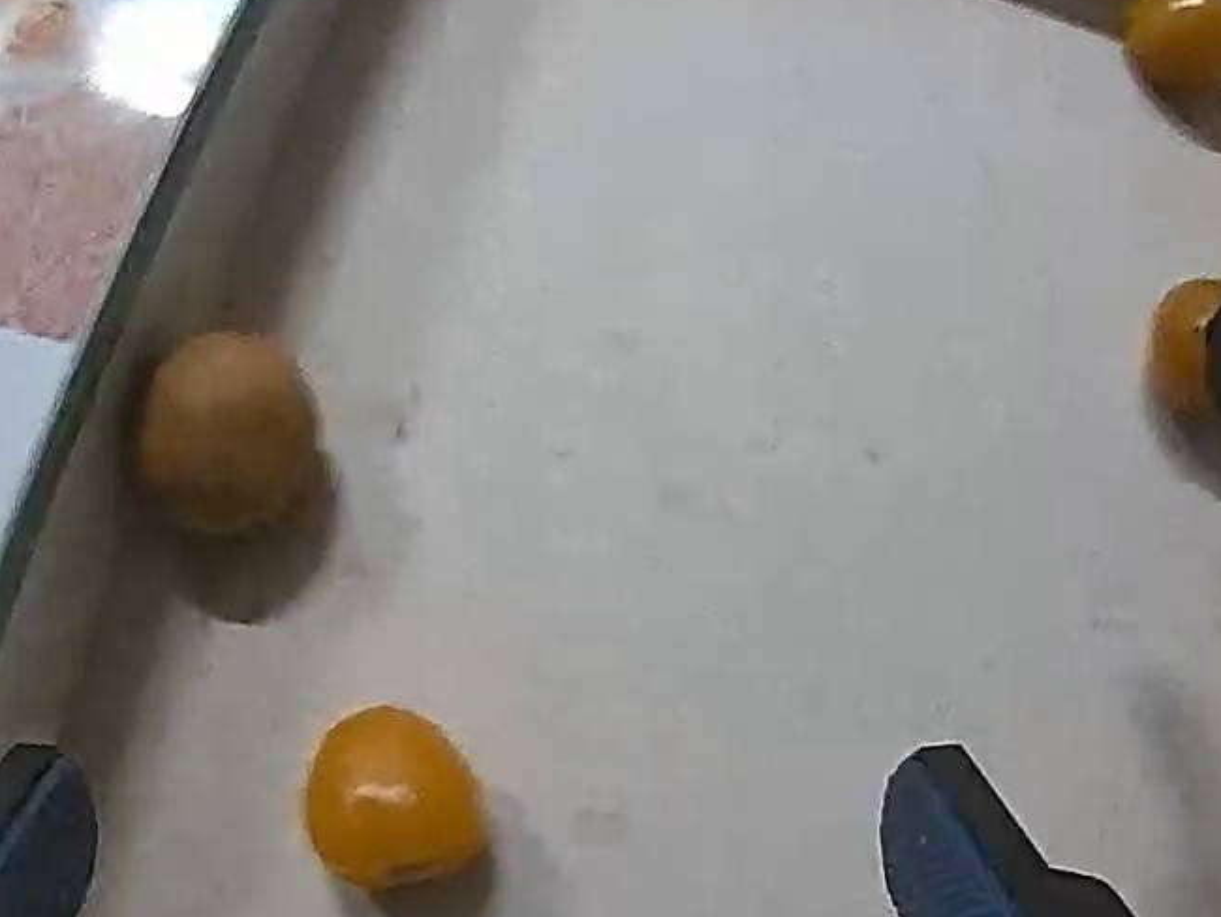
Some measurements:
Query: Measuring in pixels up from the bottom edge of the photo, is the brown fruit at (230, 435) at a greater height than the small orange fruit at (395, 797)?
Result: yes
Query: To get the small orange fruit at (395, 797) centred in the shot as soon as possible, should the camera turn left or right?
Result: left
